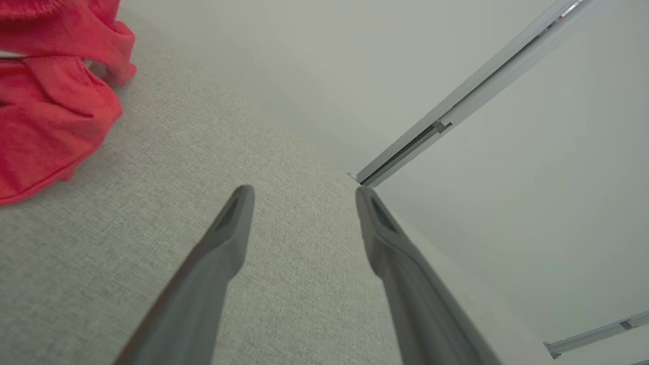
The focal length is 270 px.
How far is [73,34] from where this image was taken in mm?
141

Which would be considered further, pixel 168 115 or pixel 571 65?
pixel 571 65

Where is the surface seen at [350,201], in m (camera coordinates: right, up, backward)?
(0.035, -0.026, -0.374)

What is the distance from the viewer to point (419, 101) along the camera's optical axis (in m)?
0.641

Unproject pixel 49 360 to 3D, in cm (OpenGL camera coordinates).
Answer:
(-12.2, -8.0, -11.1)

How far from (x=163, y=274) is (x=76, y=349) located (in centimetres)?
5.2

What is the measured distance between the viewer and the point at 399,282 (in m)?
0.071

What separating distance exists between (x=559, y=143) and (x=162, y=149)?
2.739ft

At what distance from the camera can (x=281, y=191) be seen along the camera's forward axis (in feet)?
0.931

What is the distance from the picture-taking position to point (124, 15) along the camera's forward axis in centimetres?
30.7

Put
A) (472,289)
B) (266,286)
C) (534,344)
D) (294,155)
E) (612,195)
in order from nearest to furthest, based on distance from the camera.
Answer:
(266,286) → (294,155) → (472,289) → (534,344) → (612,195)

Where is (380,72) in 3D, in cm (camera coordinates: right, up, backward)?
(12.6, 24.8, -61.2)

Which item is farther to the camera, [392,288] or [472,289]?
[472,289]

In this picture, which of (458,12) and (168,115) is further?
(458,12)

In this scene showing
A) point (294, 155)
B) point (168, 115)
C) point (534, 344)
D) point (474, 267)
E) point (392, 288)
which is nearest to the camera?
point (392, 288)

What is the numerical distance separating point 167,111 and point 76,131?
127 millimetres

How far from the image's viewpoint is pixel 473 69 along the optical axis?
23.22 inches

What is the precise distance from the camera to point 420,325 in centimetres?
6.1

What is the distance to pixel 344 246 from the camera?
0.968ft

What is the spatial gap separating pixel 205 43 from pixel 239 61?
8.6 centimetres

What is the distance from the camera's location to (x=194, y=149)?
0.241 metres

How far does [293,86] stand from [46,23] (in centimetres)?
54.5

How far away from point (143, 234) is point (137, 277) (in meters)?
0.028
